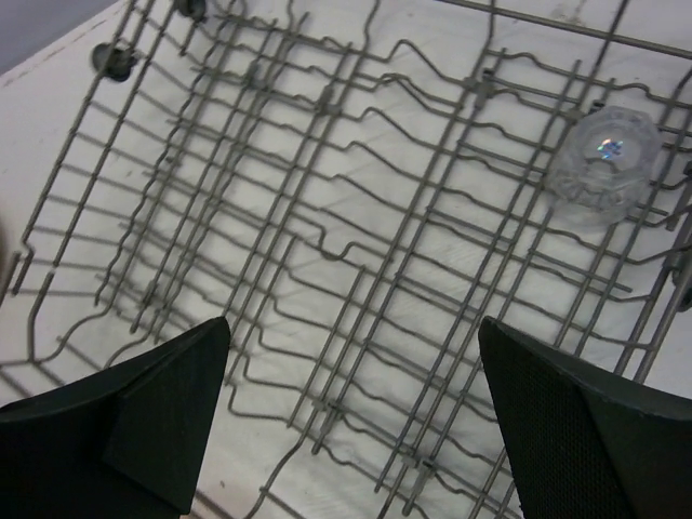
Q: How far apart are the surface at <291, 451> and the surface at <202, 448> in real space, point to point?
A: Approximately 25.1 centimeters.
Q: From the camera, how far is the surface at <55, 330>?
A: I'd say 45.2 centimeters.
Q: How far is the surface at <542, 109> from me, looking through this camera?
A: Its depth is about 32.6 centimeters.
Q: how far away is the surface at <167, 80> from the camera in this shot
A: It's about 44.3 centimeters away.
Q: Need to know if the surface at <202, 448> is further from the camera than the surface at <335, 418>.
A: no
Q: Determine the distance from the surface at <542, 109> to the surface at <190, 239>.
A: Roughly 32.6 centimeters in a straight line.
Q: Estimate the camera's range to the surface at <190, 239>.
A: 40.5 centimeters.
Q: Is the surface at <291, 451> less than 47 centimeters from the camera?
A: yes
